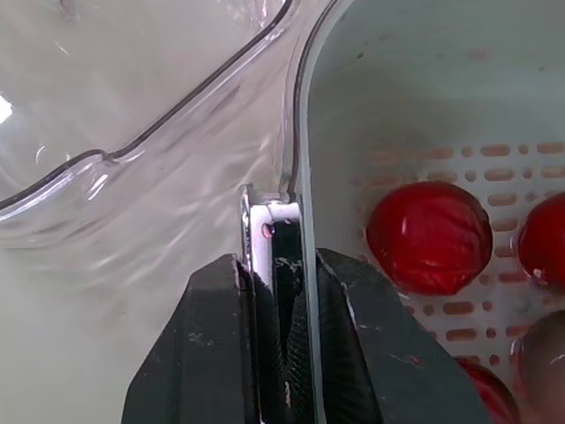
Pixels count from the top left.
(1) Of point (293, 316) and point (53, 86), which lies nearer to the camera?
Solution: point (293, 316)
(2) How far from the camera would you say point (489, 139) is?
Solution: 6.0 inches
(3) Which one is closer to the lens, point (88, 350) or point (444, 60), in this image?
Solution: point (444, 60)
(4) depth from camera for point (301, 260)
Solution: 3.3 inches
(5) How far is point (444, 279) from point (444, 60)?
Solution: 2.1 inches
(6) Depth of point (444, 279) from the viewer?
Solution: 5.2 inches
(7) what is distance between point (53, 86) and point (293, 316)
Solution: 5.1 inches
